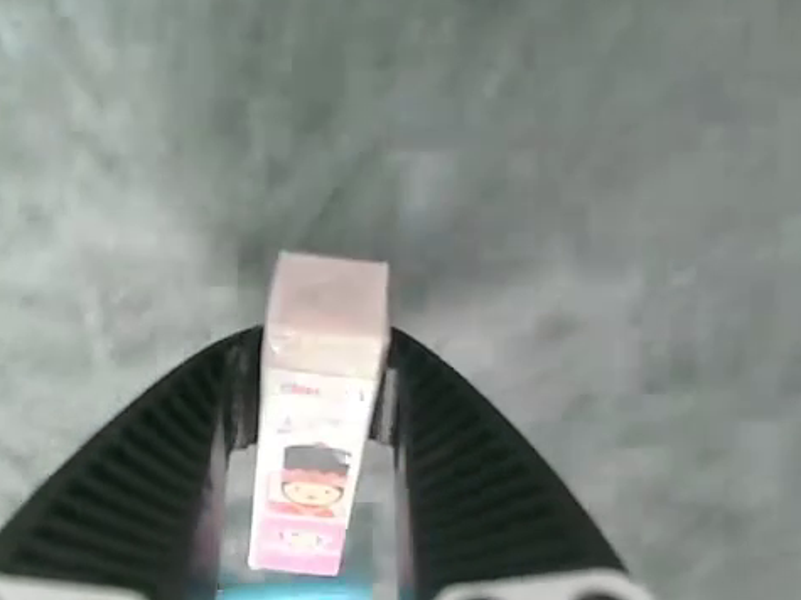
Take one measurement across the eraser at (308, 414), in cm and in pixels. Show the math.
Real size ≈ 1.7 cm
Edges: (260, 409), (370, 422)
Size in the image = sqrt((370 - 260)^2 + (422 - 409)^2) = 111 px
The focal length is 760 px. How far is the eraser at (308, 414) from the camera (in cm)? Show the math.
Distance from the camera = focal length * real size / size in the image = 760 * 1.7 / 111 = 11.6 cm
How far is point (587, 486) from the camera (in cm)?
14.9
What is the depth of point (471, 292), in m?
0.127
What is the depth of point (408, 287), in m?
0.127
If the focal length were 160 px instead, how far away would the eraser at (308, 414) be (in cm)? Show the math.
Distance from the camera = focal length * real size / size in the image = 160 * 1.7 / 111 = 2.5 cm
